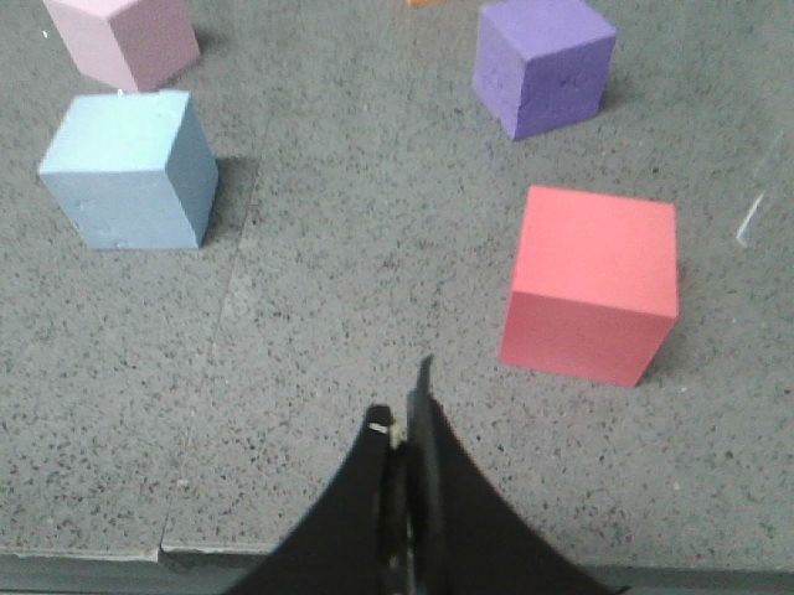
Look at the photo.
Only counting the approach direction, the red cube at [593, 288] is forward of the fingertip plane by twelve centimetres.
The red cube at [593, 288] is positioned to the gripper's right.
